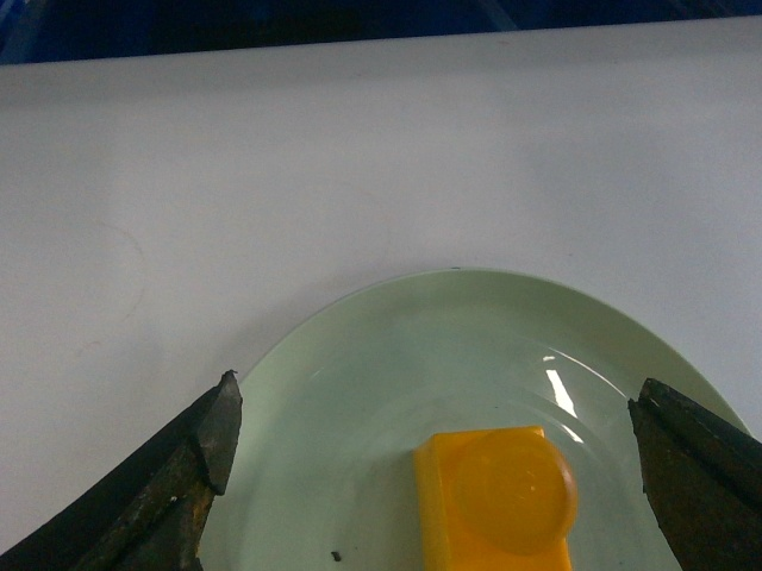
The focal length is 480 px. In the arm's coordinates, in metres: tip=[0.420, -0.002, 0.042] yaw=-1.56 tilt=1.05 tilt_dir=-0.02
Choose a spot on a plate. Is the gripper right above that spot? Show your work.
Plate: pixel (345, 382)
Going straight down, the gripper lands at: (410, 460)
Gap right in the image ≈ -0.021 m
Gap up in the image ≈ 0.027 m
Image right, in the arm's axes = (cos(yaw), sin(yaw)) = (cos(-1.56), sin(-1.56)) = (0.011, -1.000)
Image up, in the arm's axes = (-sin(yaw), cos(yaw)) = (1.000, 0.011)
Move = gap right · image right + gap up · image up = -0.021 · (0.011, -1.000) + 0.027 · (1.000, 0.011) = (0.027, 0.021) m
New position = tip + move = (0.420, -0.002) + (0.027, 0.021) = (0.447, 0.019) m
Length of the move = √(0.027² + 0.021²) = 0.034 m
Lined up (within 0.02 m)? 0.034 ≥ 0.02, so no
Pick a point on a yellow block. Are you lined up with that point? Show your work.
Yellow block: pixel (495, 500)
Going straight down, the gripper lands at: (410, 460)
Gap right in the image ≈ 0.015 m
Gap up in the image ≈ -0.017 m
Image right, in the arm's axes = (cos(yaw), sin(yaw)) = (cos(-1.56), sin(-1.56)) = (0.011, -1.000)
Image up, in the arm's axes = (-sin(yaw), cos(yaw)) = (1.000, 0.011)
Move = gap right · image right + gap up · image up = 0.015 · (0.011, -1.000) + (-0.017) · (1.000, 0.011) = (-0.017, -0.015) m
New position = tip + move = (0.420, -0.002) + (-0.017, -0.015) = (0.403, -0.017) m
Length of the move = √((-0.017)² + (-0.015)²) = 0.023 m
Lined up (within 0.02 m)? 0.023 ≥ 0.02, so no
